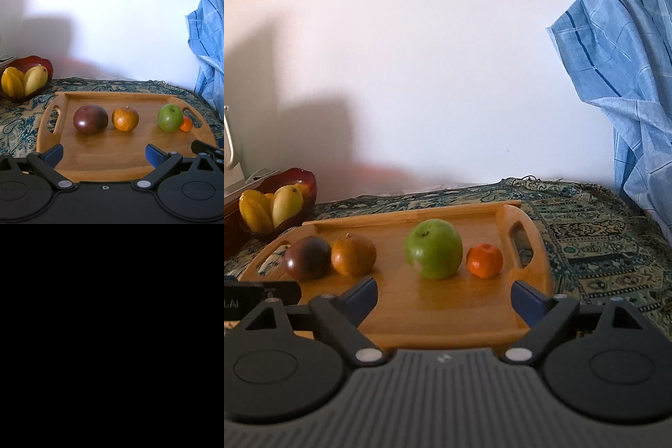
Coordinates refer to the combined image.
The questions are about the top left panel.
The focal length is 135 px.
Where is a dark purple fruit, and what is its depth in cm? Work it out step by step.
Location: (90, 119)
Opposite edges: (73, 119), (108, 119)
Apparent size = 108 - 73 = 35 px
Physical size ≈ 6.5 cm
Distance = focal length × physical size / apparent size = 135 × 6.5 / 35 = 25.1 cm
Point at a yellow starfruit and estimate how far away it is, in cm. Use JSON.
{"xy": [12, 81], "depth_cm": 32.3}
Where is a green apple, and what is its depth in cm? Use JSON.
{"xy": [170, 118], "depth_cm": 24.8}
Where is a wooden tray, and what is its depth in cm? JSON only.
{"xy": [106, 155], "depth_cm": 21.7}
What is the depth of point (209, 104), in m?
0.506
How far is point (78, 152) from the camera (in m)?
0.218
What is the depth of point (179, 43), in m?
0.556
